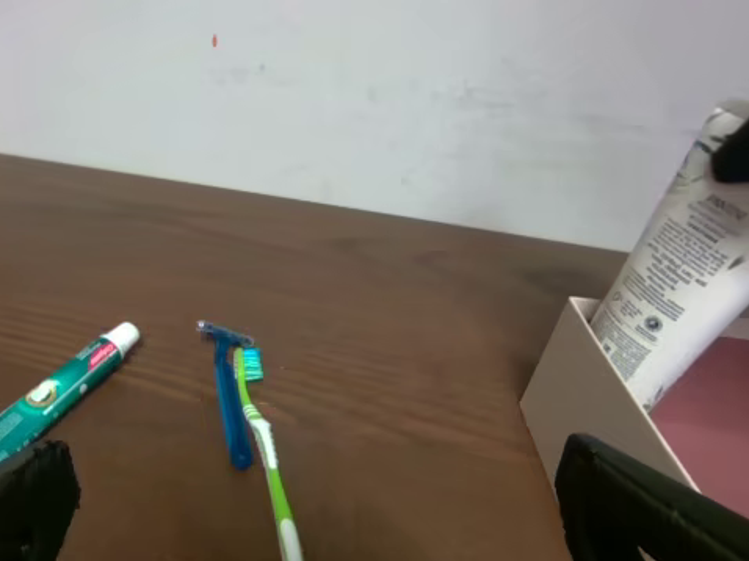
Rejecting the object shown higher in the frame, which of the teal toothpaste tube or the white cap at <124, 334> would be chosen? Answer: The teal toothpaste tube.
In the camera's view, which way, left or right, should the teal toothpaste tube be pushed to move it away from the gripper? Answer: Left.
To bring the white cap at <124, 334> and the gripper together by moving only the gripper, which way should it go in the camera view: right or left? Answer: Left.
